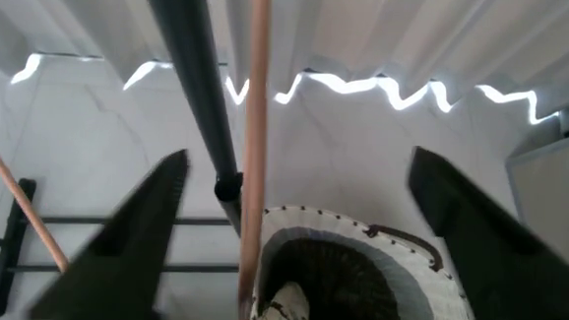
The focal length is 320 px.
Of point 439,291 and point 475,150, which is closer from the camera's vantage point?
point 439,291

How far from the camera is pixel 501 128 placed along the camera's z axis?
122.5 centimetres

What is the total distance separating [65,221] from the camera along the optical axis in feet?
3.180

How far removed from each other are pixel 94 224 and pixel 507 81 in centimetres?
151.1

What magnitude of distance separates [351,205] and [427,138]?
0.393m

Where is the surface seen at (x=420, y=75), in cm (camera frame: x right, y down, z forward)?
(46.9, -29.2, 111.6)

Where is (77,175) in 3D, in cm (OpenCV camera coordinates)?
(-68.8, 5.2, 103.0)

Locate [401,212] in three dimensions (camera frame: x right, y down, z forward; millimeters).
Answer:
(394, 178, 1088)

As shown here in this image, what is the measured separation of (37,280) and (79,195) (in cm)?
27.2

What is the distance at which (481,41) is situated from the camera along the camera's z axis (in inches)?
38.13

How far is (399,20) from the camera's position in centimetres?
92.1

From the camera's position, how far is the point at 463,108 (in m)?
1.237

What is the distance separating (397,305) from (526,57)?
2.913ft

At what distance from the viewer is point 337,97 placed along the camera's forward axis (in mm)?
1203

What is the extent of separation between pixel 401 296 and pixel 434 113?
0.725m

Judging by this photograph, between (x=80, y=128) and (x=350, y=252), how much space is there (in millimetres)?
982

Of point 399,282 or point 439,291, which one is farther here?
point 399,282

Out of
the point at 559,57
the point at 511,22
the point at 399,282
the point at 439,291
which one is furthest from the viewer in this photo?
the point at 559,57

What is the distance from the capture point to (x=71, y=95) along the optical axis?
1115 mm

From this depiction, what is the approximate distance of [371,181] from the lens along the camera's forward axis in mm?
1114

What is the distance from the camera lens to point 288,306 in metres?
0.630

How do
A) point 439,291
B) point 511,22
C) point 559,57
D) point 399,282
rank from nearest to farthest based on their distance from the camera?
point 439,291, point 399,282, point 511,22, point 559,57

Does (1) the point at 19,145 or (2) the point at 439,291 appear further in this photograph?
(1) the point at 19,145
